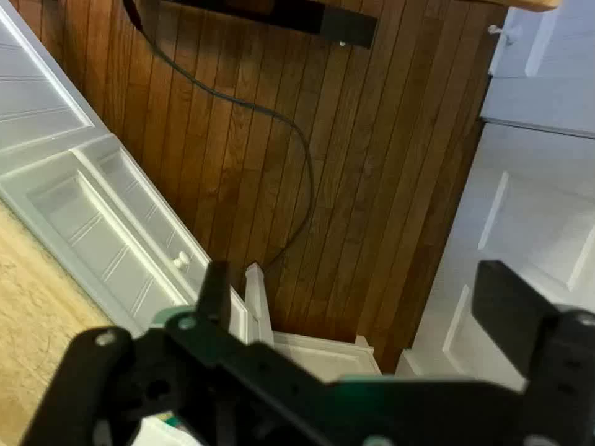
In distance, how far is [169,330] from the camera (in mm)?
111

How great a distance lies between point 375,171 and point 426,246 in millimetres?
285

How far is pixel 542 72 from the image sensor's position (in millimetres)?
1120

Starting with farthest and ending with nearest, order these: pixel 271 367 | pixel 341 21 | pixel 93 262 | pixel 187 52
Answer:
pixel 187 52
pixel 341 21
pixel 93 262
pixel 271 367

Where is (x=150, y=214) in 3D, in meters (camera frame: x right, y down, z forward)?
(-0.259, -0.016, 0.784)

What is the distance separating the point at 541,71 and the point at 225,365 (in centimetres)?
124.8

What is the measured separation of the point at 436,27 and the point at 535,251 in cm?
62.8

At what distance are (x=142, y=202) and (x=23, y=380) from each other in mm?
396

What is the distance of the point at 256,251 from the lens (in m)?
1.32

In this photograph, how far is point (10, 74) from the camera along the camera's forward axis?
0.64 meters

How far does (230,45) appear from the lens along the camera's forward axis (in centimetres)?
118.0

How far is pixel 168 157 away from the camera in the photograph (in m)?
1.23

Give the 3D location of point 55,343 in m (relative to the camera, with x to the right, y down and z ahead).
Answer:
(-0.238, 0.118, 0.432)

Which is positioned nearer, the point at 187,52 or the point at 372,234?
the point at 187,52

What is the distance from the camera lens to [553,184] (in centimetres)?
103.1

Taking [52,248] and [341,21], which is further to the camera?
[341,21]

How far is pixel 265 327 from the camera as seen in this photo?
100.0cm

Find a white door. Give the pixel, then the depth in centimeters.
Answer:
(544, 228), 103.2 centimeters
